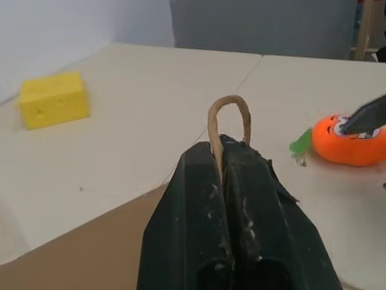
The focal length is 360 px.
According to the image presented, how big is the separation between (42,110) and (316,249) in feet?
1.88

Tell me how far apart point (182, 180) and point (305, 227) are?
25mm

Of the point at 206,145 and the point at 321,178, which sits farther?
the point at 321,178

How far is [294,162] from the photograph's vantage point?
422 mm

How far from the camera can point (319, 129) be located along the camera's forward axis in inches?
15.76

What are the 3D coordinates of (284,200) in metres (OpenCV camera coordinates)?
(0.018, 0.011, 0.068)

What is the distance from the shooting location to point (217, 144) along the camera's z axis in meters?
0.09

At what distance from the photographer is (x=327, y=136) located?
390mm

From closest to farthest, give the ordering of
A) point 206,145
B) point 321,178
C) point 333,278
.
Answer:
point 333,278
point 206,145
point 321,178

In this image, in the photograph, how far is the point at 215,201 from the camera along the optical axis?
66mm

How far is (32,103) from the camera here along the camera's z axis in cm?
55.7

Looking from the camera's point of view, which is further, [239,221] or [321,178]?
[321,178]

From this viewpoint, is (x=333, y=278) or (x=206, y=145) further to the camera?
(x=206, y=145)

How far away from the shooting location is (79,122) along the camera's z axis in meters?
0.56

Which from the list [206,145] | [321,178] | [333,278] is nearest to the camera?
[333,278]

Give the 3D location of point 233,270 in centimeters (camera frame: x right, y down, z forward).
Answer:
(0.6, 2.0, 5.8)

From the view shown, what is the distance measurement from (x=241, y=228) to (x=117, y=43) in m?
0.91

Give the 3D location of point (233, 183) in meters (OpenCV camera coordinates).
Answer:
(0.008, 0.008, 0.072)

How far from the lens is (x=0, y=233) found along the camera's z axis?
1.217ft

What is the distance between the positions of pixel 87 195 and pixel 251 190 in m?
0.38

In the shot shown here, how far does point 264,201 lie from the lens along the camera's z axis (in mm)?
66
